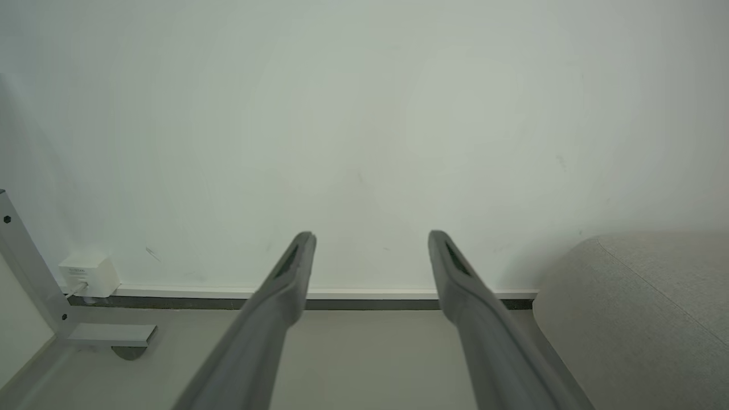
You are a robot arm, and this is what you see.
Query: Pixel (166,337) farther than pixel (565,109) by in m? Format: JSON
Result: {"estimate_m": 0.093}
Query: Compute the depth of pixel (175,97) in camera coordinates. Report lengths in m. Format: JSON
Result: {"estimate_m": 0.483}
Query: Along the viewing direction, how far away is pixel (666,217) in m? Format: JSON
Result: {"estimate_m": 0.671}
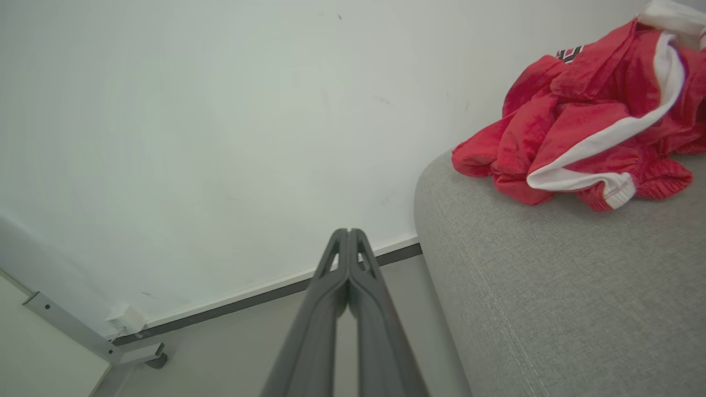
Query: Pixel (467,30) farther than pixel (599,133) by in m? Format: JSON
Result: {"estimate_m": 0.291}
Query: Compute the depth of pixel (255,101) in camera coordinates. Report lengths in m. Format: JSON
Result: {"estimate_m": 0.553}
Query: Along the viewing direction, how far away is pixel (413,180) in m? Format: JSON
Result: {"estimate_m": 0.647}
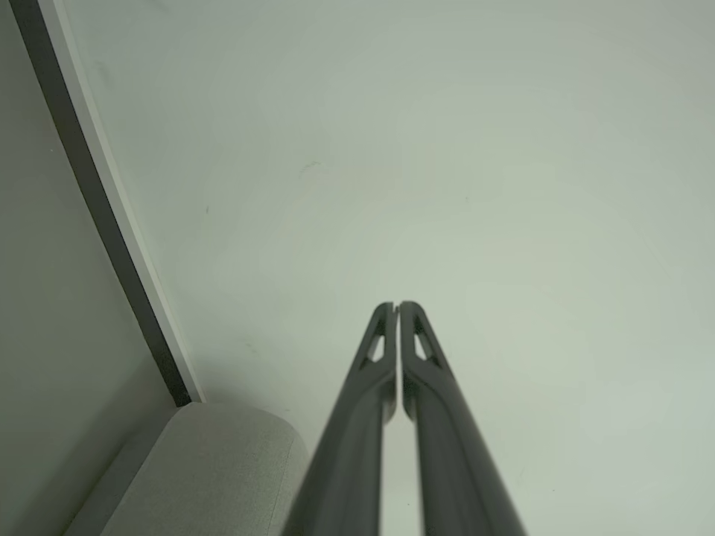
Query: Compute the depth of pixel (96,451) in camera coordinates. Report lengths in m. Format: JSON
Result: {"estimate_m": 0.627}
Query: Along the viewing direction, how far away is pixel (91,86) in m? Format: JSON
Result: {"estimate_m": 0.533}
